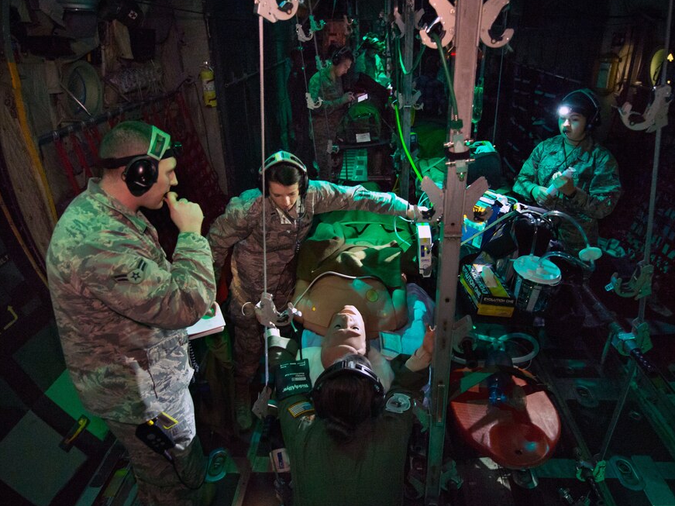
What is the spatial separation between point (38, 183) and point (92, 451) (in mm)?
1930

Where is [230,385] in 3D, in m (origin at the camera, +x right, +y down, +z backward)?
(-0.85, 1.06, -3.43)

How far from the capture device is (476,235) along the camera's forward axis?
10.1 feet

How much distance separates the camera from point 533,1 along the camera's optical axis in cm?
703

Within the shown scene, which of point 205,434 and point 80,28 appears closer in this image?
point 80,28

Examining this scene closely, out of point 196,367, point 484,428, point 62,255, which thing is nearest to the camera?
point 62,255

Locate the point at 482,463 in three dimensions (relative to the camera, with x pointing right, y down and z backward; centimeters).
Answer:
(107, 155, -305)

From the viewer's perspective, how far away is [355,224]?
161 inches

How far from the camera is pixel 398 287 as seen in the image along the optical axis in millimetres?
3287

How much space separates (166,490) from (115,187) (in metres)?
1.77

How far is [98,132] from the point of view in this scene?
341cm

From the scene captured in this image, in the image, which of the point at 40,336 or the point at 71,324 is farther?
the point at 40,336

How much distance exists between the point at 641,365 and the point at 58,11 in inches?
158

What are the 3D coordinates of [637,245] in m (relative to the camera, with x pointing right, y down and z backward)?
(3.86, -0.10, -5.18)

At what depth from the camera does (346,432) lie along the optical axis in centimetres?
194

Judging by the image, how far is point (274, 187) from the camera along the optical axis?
298 cm

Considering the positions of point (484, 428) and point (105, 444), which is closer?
point (484, 428)

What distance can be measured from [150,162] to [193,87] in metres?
3.61

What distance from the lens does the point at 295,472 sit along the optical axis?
1.99 meters

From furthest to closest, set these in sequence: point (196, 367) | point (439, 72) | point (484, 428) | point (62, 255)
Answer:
point (439, 72), point (196, 367), point (484, 428), point (62, 255)

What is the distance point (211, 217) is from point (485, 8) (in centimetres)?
458

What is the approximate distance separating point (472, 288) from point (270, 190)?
5.33ft

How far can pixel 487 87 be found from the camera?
813cm
